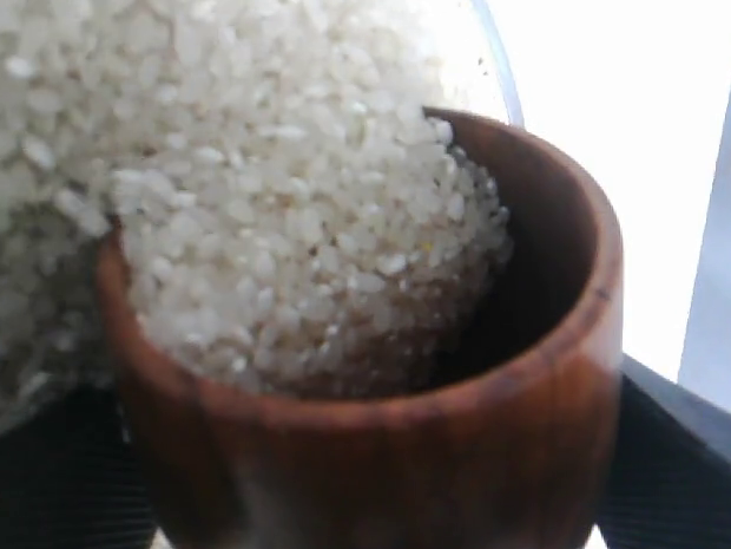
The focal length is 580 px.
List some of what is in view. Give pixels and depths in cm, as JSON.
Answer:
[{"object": "wooden cup", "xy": [403, 462], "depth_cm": 6.1}]

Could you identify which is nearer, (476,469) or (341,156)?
(476,469)

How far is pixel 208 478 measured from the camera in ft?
0.22

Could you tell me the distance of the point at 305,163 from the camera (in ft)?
0.30

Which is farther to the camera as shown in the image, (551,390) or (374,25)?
(374,25)

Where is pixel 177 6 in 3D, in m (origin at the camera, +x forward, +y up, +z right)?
(0.077, 0.036, -0.025)

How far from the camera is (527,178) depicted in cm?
10.0

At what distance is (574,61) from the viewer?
23.5 centimetres

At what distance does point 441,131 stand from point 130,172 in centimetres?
5.4

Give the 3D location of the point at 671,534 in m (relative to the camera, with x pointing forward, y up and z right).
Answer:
(0.081, -0.035, 0.042)

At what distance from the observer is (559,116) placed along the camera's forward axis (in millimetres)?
235

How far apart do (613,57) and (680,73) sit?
0.239 feet

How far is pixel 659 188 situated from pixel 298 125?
27.6 cm

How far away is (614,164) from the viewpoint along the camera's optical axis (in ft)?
0.90

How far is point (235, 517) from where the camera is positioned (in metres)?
0.07

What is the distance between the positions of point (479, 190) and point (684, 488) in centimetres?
5.5

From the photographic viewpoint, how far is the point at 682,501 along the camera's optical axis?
3.10 inches
